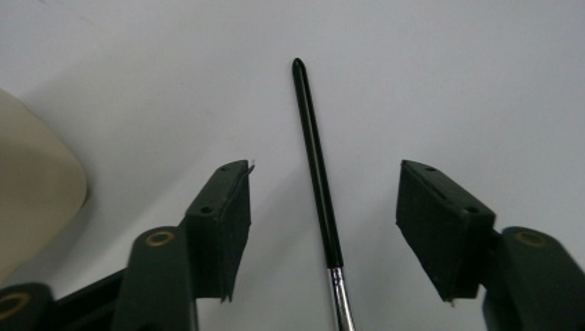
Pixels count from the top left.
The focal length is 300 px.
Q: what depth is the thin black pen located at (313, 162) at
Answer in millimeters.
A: 141 millimeters
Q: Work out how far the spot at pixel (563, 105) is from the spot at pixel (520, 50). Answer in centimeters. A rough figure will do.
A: 3 centimeters
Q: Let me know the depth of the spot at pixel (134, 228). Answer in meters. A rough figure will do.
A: 0.14 meters
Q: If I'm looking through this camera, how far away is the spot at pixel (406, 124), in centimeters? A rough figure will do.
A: 15 centimeters
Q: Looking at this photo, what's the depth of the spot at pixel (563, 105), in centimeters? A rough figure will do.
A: 15 centimeters
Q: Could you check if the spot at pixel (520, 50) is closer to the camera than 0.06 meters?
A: no
